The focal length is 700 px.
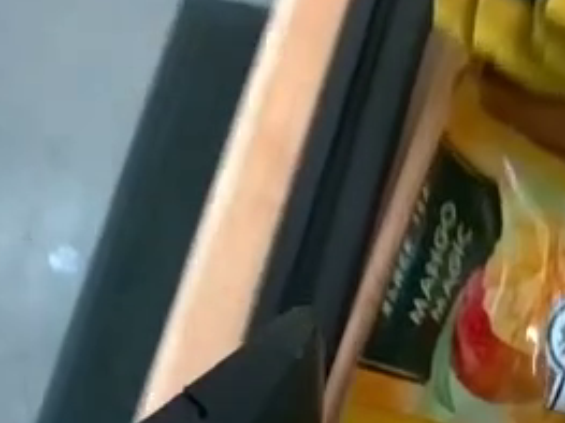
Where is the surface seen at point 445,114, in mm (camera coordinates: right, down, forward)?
(31, -18, 128)

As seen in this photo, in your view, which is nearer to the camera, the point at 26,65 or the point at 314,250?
the point at 314,250

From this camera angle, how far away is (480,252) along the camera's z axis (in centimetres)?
13.6

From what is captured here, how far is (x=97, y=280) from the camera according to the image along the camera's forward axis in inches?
21.85

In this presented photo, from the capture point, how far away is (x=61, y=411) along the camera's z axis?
541 mm

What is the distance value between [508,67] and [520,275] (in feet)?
0.15

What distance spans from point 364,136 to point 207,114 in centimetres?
39.1

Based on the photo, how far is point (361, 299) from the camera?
0.433 feet

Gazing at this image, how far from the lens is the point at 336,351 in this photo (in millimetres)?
134

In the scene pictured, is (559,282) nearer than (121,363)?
Yes

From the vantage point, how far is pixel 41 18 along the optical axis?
1.16m

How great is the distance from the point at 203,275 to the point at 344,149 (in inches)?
2.03

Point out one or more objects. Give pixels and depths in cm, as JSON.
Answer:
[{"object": "orange sachet", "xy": [505, 310], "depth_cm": 13.7}]

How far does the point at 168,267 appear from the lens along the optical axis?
1.717ft

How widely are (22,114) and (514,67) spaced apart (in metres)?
1.11

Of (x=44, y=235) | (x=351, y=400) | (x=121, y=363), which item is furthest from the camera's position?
(x=44, y=235)

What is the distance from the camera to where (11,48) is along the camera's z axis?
1.16 m

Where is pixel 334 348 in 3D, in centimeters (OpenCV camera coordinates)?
(1.1, 2.7, 13.5)
